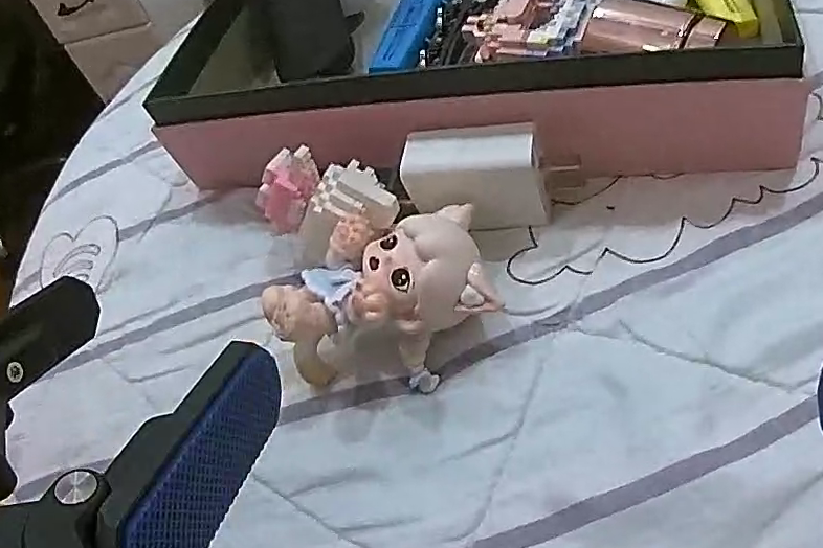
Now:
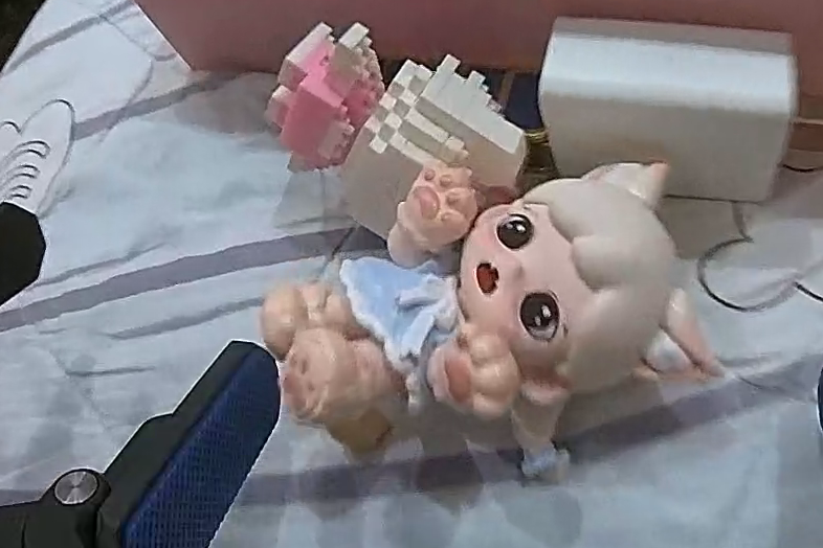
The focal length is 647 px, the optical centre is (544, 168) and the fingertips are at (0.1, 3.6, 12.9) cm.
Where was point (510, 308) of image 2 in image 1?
[385, 277]
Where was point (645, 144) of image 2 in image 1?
[462, 196]
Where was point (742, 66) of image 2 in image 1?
[506, 144]
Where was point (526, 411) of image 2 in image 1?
[406, 343]
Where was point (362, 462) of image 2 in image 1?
[321, 394]
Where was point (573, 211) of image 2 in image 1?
[414, 227]
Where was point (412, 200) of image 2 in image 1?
[335, 233]
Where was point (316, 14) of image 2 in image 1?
[279, 143]
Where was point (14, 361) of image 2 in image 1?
[88, 381]
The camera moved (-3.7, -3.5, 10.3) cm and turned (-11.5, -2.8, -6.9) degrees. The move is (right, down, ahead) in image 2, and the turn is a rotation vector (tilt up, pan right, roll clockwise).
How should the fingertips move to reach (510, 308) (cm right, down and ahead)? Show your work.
Same point in image 1: (385, 277)
Lens distortion: small
Corrected for the turn = (385, 277) rotated by (11.5, 2.8, 6.9) degrees = (416, 128)
Parallax in y = 128 - 308 = -180 px
Pixels from centre = 128 - 168 = -40 px
Depth = (focal length * move down - pixels from centre * move ahead) / parallax = (647 * (-3.5) - (-40) * 10.3) / (-180) = (-2264.5 - (-412)) / (-180) = -1852.5 / (-180) = 10.3 cm
Right of the camera = (x - centre x) * depth / focal length = (510 - 544) * 10.3 / 647 = -0.5 cm
Down from the camera = (y - centre y) * depth / focal length = (308 - 168) * 10.3 / 647 = 2.2 cm
Offset = (right, down, depth) - fingertips = (-0.5, 2.2, 10.3) - (0.1, 3.6, 12.9) = (-0.6, -1.4, -2.6) cm
Is that point where the fingertips would close? no
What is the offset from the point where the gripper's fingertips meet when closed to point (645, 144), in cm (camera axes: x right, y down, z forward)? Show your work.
Same point in image 1: (462, 196)
Lens distortion: small
Corrected for the turn = (462, 196) rotated by (11.5, 2.8, 6.9) degrees = (498, 57)
Parallax in x = 498 - 645 = -147 px
Pixels from centre = 498 - 544 = -46 px
Depth = (focal length * move right - pixels from centre * move ahead) / parallax = (647 * (-3.7) - (-46) * 10.3) / (-147) = (-2393.9 - (-473.8)) / (-147) = -1920.1 / (-147) = 13.1 cm
Right of the camera = (x - centre x) * depth / focal length = (645 - 544) * 13.1 / 647 = 2.0 cm
Down from the camera = (y - centre y) * depth / focal length = (144 - 168) * 13.1 / 647 = -0.5 cm
Offset = (right, down, depth) - fingertips = (2.0, -0.5, 13.1) - (0.1, 3.6, 12.9) = (1.9, -4.1, 0.2) cm
Is that point where the fingertips would close? no
